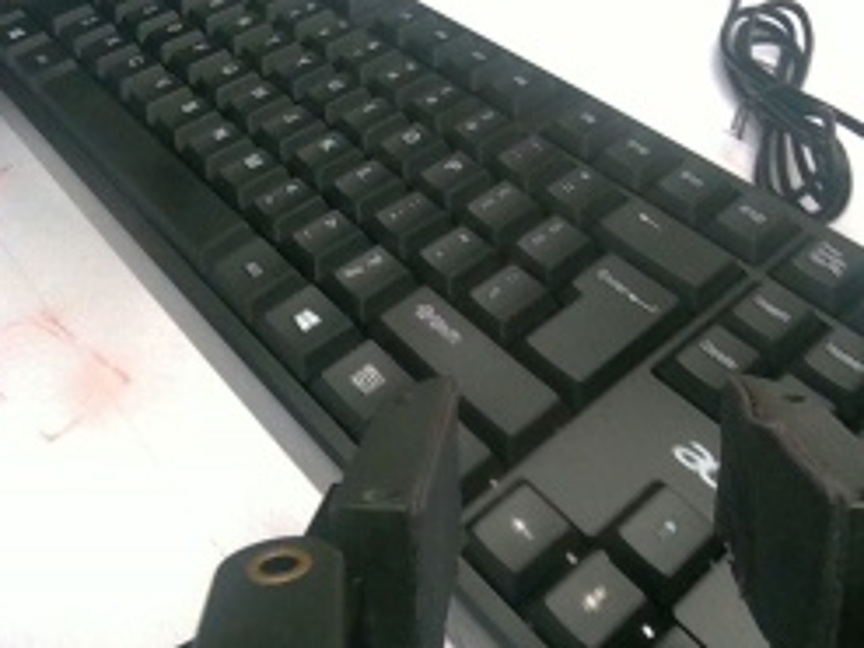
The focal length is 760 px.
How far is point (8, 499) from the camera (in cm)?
17.0
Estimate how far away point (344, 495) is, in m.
0.07
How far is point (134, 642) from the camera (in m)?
0.15
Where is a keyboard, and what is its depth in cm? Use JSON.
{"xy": [414, 218], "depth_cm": 19.1}
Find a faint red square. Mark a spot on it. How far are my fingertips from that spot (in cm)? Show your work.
Where the fingertips would meet: at (583, 438), depth ≈ 11.2 cm
Faint red square: at (33, 369), depth ≈ 19.3 cm
Ahead = object depth - fingertip depth = 19.3 - 11.2 = 8.1 cm
Right of the fingertips ≈ -13.4 cm
Down from the fingertips ≈ -1.3 cm
Total distance = sqrt(ahead^2 + right^2 + down^2) = sqrt(8.1^2 + (-13.4)^2 + (-1.3)^2) = 15.7 cm
